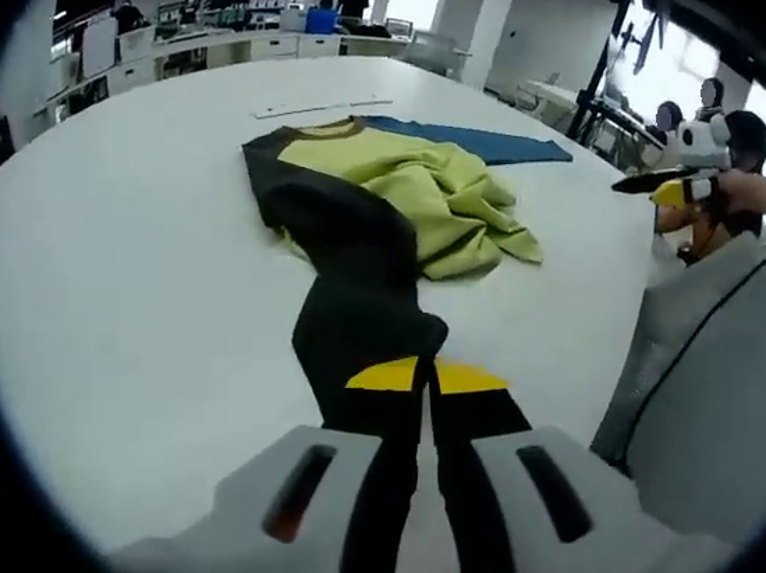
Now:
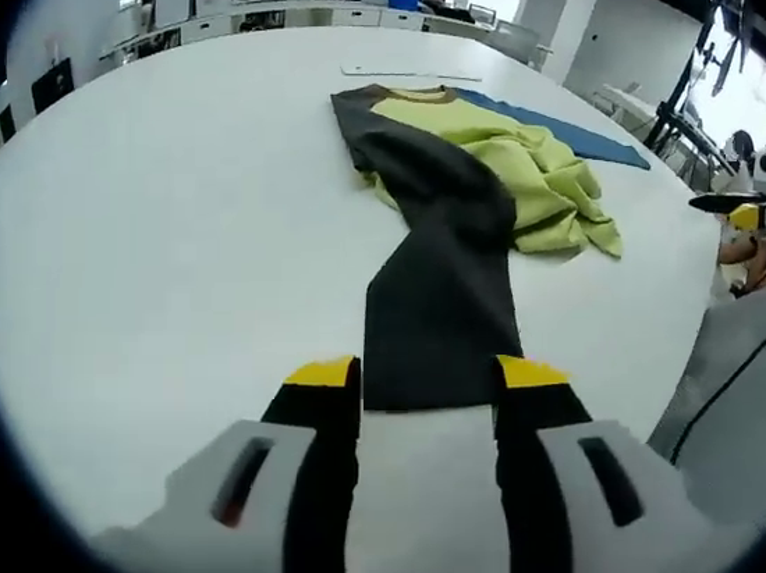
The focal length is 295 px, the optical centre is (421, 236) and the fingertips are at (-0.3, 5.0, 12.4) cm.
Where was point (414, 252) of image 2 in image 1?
[326, 298]
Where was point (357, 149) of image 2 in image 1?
[265, 204]
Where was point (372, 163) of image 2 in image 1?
[280, 217]
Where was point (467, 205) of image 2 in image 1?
[371, 244]
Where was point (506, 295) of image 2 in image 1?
[420, 326]
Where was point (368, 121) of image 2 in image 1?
[275, 173]
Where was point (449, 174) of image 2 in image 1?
[351, 216]
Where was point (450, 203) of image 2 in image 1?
[355, 245]
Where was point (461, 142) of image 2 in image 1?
[363, 180]
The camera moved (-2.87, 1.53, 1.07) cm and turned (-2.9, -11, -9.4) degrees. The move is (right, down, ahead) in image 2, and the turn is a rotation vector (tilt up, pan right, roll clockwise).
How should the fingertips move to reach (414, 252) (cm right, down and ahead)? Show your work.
Same point in image 1: (326, 298)
Lens distortion: too large to triangulate
Depth ≈ 19.1 cm
Right of the camera = (x - centre x) × depth / focal length = (414 - 421) × 19.1 / 295 = -0.5 cm
Down from the camera = (y - centre y) × depth / focal length = (252 - 236) × 19.1 / 295 = 1.0 cm
From the fingertips = (right, down, depth) - fingertips = (-0.5, 1.0, 19.1) - (-0.3, 5.0, 12.4) = (-0.2, -4.0, 6.7) cm
If I closed now, would that point be between the fingertips? no
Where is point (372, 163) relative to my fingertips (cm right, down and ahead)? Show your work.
Same point in image 1: (280, 217)
Lens distortion: too large to triangulate
Depth ≈ 23.4 cm
Right of the camera ≈ -4.0 cm
Down from the camera ≈ -6.0 cm
From the fingertips = (right, down, depth) - fingertips = (-4.0, -6.0, 23.4) - (-0.3, 5.0, 12.4) = (-3.7, -11.0, 11.0) cm
If I closed now, would that point be between the fingertips? no
